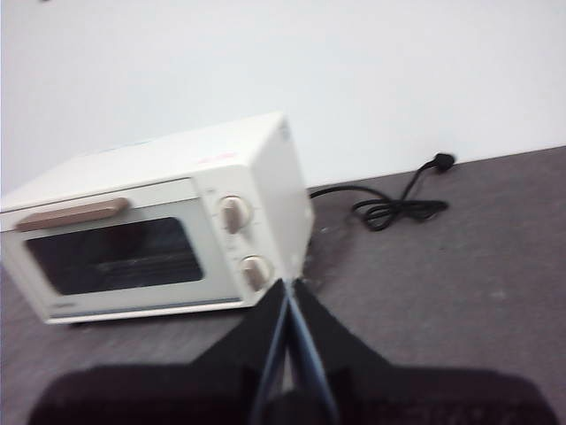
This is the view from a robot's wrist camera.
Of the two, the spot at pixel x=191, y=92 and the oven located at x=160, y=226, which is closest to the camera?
The closer one is the oven located at x=160, y=226.

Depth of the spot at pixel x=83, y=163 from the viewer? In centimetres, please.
It's roughly 58.1 centimetres from the lens.

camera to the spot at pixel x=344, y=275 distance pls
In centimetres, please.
Looks like 53.5 centimetres.

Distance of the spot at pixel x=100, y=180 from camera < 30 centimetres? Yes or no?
No

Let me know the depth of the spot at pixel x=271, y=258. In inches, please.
The camera is 17.4 inches from the spot at pixel x=271, y=258.

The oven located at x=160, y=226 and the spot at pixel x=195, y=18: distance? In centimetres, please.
That's roughly 43.8 centimetres.

